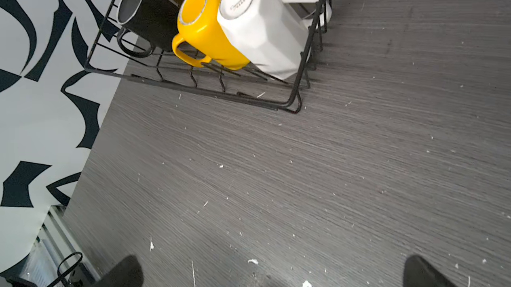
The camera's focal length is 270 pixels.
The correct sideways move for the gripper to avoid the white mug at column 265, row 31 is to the right.
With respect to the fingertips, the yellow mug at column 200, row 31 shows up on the left side of the frame.
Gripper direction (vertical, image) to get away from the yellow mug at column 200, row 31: down.
